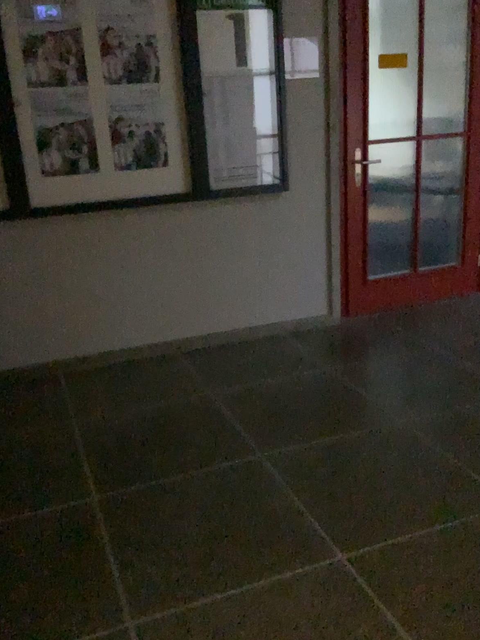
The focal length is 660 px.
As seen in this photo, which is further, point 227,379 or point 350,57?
point 350,57

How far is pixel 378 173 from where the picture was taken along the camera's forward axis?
4195mm

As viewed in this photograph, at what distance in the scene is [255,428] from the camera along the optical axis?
2.94 meters

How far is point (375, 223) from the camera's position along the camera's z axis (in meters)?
4.30

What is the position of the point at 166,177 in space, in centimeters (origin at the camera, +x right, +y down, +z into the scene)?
(-41, -80, 366)

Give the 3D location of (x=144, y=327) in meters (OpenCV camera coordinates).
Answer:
(-0.55, 0.04, 3.84)

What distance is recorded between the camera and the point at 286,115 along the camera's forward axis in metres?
3.80

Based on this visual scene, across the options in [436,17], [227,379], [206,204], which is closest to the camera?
[227,379]

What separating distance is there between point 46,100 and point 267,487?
2212mm

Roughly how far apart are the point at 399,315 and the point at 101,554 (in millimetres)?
2741

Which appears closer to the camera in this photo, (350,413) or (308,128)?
(350,413)

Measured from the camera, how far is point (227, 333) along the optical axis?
402 centimetres

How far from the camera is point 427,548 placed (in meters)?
2.09

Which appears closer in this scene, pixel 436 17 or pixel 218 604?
pixel 218 604

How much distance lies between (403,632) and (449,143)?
11.1 feet

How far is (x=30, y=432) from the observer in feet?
9.87

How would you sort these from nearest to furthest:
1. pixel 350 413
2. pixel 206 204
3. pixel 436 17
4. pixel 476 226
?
pixel 350 413, pixel 206 204, pixel 436 17, pixel 476 226

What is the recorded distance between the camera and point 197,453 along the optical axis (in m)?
2.77

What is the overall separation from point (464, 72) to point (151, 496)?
11.0 ft

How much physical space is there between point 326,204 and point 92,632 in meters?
2.83

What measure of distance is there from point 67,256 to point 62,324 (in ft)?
1.25

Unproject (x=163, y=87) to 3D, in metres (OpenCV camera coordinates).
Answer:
(-0.41, -1.24, 3.50)

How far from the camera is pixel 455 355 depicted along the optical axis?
3585 millimetres
